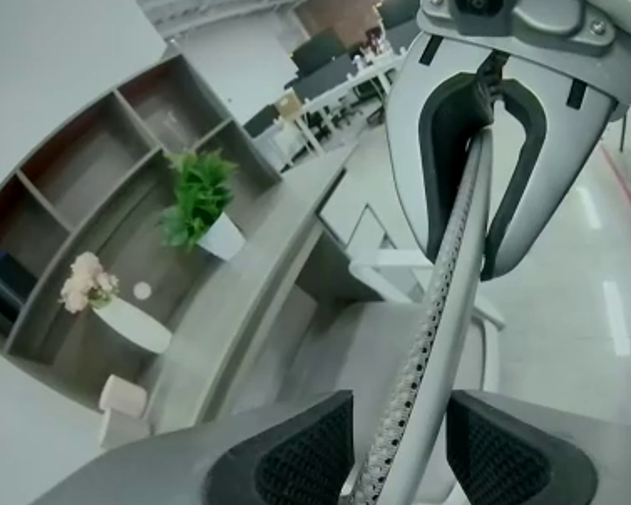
Prompt: Figure out whether the spot at pixel column 365, row 64 or the spot at pixel column 471, row 260 is nearer the camera.
Response: The spot at pixel column 471, row 260 is closest.

Prompt: How far is the spot at pixel column 380, row 67 from the spot at pixel column 506, row 380?
Response: Best guess: 265.9 centimeters.

Prompt: The spot at pixel column 293, row 335 — depth?
Response: 97.0 centimeters from the camera.

Prompt: How far does the spot at pixel column 293, row 335 sit from the spot at pixel column 179, row 341?
Response: Approximately 46.4 centimeters.

Prompt: Could you estimate how far the spot at pixel column 506, row 380 is from the camera?
Response: Maybe 60.0 centimeters.

Prompt: What's the front-to-back distance from the spot at pixel column 179, row 341 to the spot at pixel column 347, row 62, relative to the camera?
Response: 166.9 centimeters farther.

